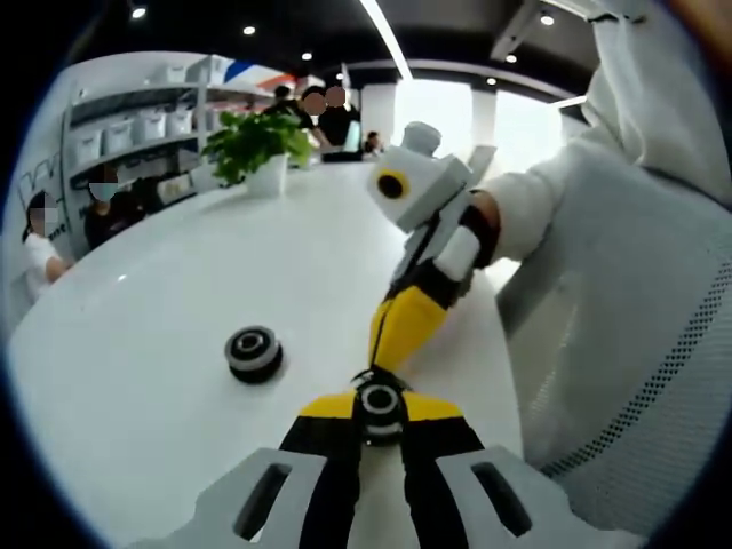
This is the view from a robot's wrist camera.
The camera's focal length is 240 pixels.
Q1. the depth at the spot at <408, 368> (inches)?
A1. 6.4

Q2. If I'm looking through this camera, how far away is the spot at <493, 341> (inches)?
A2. 7.2

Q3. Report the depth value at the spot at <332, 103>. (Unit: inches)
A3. 65.8

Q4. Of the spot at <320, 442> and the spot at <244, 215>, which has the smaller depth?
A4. spot at <320, 442>

